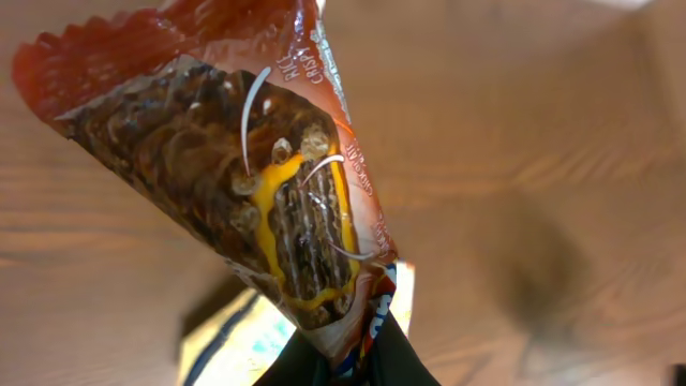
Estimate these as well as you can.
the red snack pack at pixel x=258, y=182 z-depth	2.7 inches
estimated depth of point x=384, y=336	2.7 inches
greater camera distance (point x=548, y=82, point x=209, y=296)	point x=548, y=82
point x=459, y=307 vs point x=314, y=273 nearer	point x=314, y=273
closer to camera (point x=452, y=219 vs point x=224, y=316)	point x=224, y=316
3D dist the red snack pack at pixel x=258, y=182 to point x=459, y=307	15.2 inches
